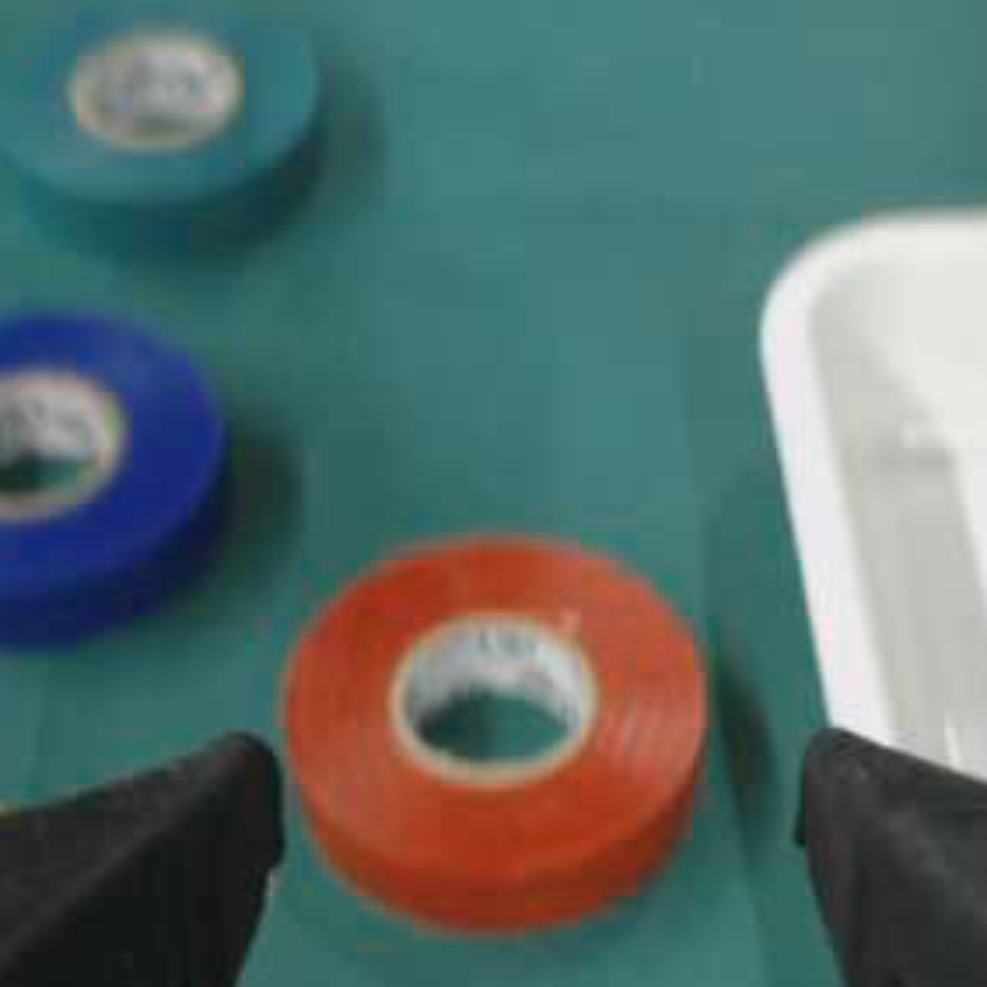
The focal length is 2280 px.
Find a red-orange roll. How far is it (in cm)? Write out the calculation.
Location: (516, 845)
Edges: (288, 733), (701, 733)
Size in pixels = 701 - 288 = 413 px
Actual size: about 7.1 cm
Distance = focal length * actual size / size in pixels = 2280 * 7.1 / 413 = 39.2 cm
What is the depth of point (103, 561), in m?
0.415
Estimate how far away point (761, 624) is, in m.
0.427
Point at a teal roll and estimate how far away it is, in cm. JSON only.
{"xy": [155, 127], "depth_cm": 50.3}
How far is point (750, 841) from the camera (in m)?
0.397
